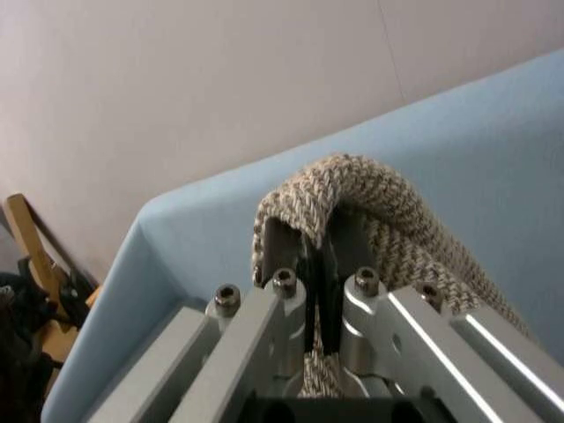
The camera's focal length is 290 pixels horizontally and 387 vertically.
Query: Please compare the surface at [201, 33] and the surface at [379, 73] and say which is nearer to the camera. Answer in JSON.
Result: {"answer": "surface at [379, 73]"}
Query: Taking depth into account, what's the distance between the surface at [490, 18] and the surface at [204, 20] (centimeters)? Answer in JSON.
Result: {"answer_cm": 62.2}
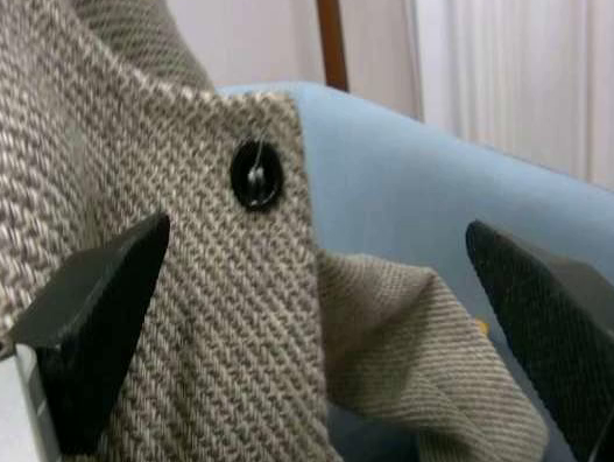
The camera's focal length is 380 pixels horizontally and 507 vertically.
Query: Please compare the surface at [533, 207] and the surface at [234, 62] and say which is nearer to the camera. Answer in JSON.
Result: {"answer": "surface at [533, 207]"}
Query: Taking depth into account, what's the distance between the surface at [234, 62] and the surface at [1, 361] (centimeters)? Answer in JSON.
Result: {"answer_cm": 79.8}
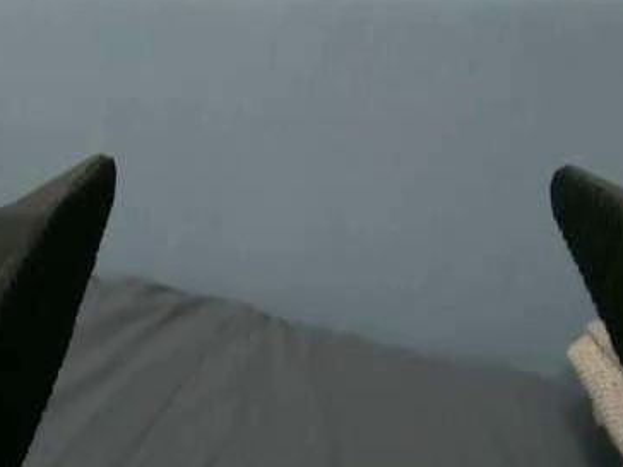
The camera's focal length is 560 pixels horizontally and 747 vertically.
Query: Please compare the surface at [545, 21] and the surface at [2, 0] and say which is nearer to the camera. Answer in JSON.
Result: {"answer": "surface at [545, 21]"}
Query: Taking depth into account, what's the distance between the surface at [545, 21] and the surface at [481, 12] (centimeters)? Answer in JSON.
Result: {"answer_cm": 6.5}
